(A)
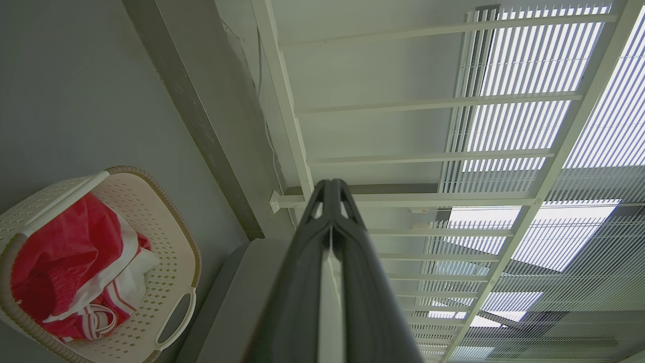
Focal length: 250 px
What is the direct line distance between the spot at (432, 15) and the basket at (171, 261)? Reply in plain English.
That's roughly 0.970 m.
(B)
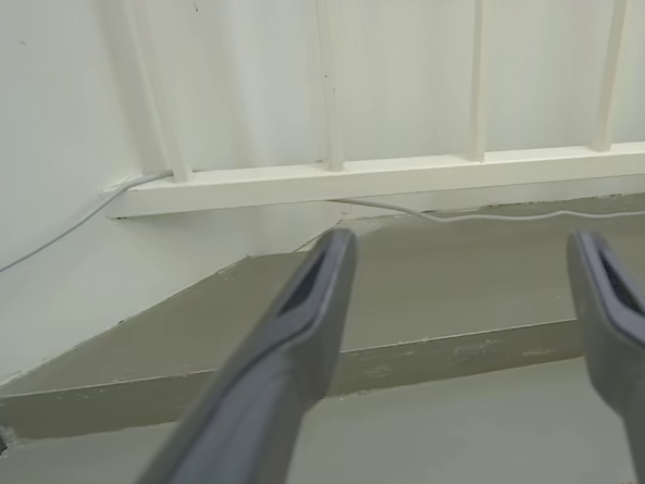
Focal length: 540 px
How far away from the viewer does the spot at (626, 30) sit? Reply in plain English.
I'd say 0.622 m.
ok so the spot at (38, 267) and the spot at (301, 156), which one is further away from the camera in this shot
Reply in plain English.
The spot at (301, 156) is the farther one.
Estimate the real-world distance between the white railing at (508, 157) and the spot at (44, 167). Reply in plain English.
Somewhere around 0.563 m.
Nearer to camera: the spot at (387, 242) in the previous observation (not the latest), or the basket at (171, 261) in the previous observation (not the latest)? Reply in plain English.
The basket at (171, 261) in the previous observation (not the latest), by the look of it.
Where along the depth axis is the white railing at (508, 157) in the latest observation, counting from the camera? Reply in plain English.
Close to 0.717 m.
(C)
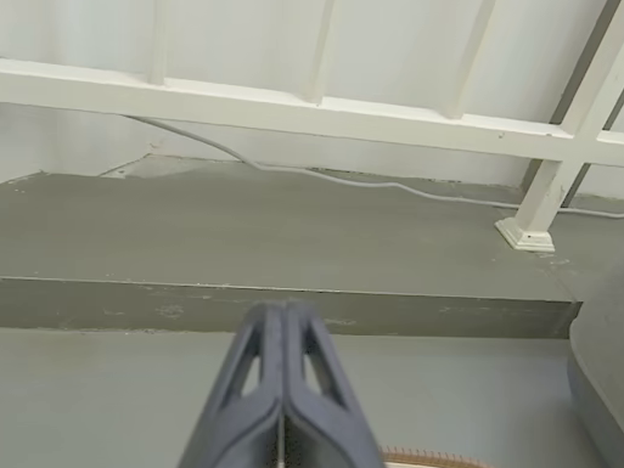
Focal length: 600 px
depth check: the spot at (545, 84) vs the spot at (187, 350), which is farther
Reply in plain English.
The spot at (545, 84) is the farther one.
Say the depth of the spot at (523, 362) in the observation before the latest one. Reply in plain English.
About 0.717 m from the camera.
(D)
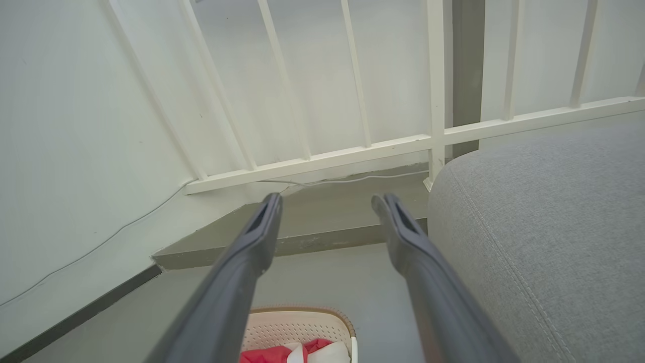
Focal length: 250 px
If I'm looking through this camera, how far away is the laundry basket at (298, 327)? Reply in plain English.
Roughly 0.497 m.
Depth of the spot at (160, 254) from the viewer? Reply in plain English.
It's 0.861 m away.
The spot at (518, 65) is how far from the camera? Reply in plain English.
About 0.627 m from the camera.
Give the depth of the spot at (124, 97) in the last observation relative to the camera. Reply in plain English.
Its depth is about 0.709 m.
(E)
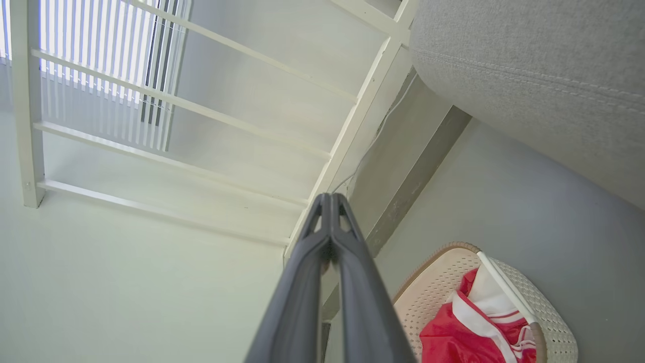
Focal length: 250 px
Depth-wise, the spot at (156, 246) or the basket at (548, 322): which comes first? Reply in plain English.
That would be the basket at (548, 322).
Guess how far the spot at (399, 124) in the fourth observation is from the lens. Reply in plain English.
Roughly 0.981 m from the viewpoint.
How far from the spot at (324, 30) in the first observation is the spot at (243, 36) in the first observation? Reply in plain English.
It comes to 0.274 m.
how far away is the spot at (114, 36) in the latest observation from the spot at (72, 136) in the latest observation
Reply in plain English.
Roughly 0.318 m in a straight line.
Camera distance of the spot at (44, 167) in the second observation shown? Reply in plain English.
Depth: 0.650 m.
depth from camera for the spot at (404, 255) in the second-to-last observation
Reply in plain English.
Roughly 0.083 m from the viewpoint.
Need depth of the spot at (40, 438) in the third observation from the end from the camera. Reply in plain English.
It's roughly 0.565 m from the lens.
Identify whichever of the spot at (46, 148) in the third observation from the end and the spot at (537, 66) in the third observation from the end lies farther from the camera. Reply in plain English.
The spot at (537, 66) in the third observation from the end is deeper.
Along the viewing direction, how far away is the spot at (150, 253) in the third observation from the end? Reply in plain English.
It's 0.740 m away.
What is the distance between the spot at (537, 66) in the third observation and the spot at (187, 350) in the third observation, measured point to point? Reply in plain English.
Roughly 0.799 m.
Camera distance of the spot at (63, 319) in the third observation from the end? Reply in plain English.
Roughly 0.685 m from the viewpoint.
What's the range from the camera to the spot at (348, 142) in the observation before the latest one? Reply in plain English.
Somewhere near 1.028 m.
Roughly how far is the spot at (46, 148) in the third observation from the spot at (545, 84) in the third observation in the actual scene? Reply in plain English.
Just about 0.862 m.
